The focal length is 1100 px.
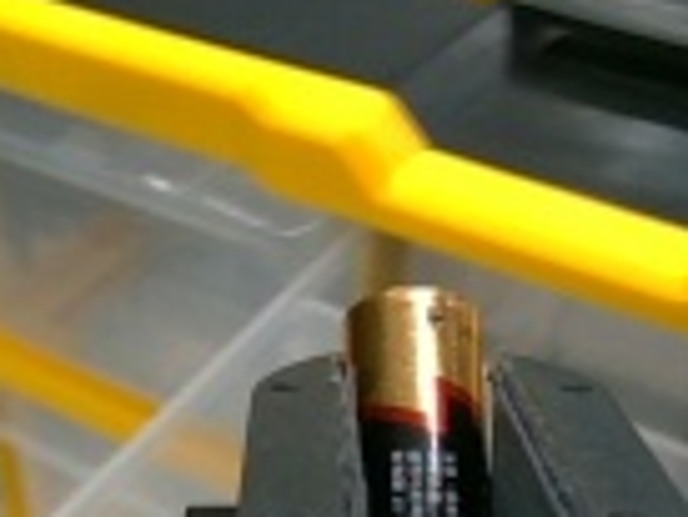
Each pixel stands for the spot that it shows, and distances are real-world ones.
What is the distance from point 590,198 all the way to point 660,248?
0.02 m

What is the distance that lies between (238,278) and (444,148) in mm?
58

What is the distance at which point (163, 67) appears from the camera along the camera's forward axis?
0.21 m

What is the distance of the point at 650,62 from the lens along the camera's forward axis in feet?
0.73

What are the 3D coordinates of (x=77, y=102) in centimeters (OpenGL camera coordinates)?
(-5.3, 3.0, -21.9)

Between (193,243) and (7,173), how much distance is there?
5.4 cm

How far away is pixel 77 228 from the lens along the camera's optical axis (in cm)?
25.2

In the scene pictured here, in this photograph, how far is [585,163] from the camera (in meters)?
0.19

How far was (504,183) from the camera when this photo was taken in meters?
0.19

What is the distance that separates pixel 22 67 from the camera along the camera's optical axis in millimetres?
224

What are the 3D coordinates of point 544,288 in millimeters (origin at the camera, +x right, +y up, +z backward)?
(35, -6, -191)

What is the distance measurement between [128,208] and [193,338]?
0.03m

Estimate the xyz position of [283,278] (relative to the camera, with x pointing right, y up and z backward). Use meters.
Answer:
(-0.012, -0.004, -0.218)

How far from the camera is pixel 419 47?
0.21 metres

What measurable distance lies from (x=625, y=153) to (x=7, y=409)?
0.612ft

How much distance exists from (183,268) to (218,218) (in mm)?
32

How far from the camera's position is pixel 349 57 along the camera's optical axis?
0.21 metres

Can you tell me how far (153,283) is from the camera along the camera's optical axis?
0.812ft
